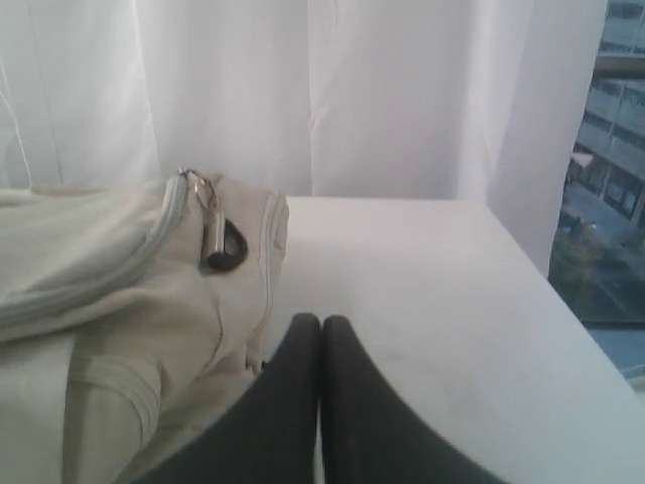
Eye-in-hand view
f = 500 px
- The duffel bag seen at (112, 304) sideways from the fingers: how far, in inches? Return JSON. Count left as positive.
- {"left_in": 4.2}
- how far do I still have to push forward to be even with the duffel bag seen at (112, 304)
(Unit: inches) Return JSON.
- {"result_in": 5.0}
